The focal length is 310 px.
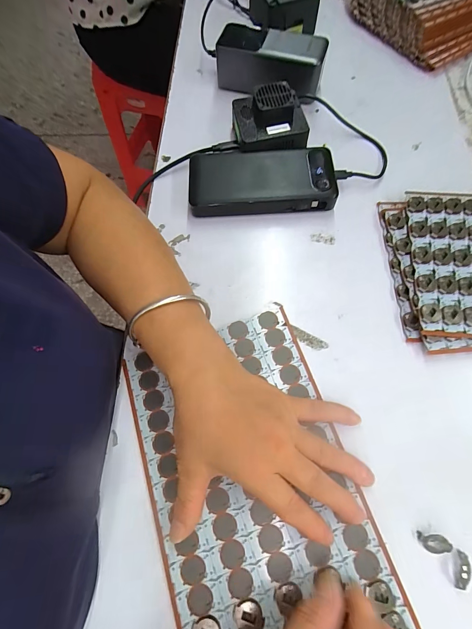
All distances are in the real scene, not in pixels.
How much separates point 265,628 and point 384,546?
10.1cm

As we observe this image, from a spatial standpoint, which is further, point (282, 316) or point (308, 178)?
point (308, 178)

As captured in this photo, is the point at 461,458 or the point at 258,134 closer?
the point at 461,458

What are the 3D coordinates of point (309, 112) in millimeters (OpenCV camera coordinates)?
(97, -267, 414)

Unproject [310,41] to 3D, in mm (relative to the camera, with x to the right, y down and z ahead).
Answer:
(92, -339, 389)

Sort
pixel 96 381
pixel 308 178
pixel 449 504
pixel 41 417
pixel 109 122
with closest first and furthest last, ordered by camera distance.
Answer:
1. pixel 41 417
2. pixel 96 381
3. pixel 449 504
4. pixel 308 178
5. pixel 109 122

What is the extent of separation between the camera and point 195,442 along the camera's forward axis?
224mm

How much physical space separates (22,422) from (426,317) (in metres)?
0.31

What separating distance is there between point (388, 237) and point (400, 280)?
50 millimetres

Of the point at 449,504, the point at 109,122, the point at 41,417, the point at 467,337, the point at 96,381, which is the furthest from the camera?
the point at 109,122

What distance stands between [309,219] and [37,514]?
0.34 metres

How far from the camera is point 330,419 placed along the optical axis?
0.26 metres

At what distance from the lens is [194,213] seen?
340 mm

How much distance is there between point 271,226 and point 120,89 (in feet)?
2.57

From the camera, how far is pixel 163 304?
0.25 metres

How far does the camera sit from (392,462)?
253 millimetres

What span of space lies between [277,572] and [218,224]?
315 mm

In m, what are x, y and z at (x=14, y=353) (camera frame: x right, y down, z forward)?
(-0.122, 0.022, 0.173)

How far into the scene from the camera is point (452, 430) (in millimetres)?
258

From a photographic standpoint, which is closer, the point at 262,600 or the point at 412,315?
the point at 262,600

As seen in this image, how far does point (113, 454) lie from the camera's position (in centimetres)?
26.1

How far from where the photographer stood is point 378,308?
0.30 m

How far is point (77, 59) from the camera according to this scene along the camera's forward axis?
1561mm
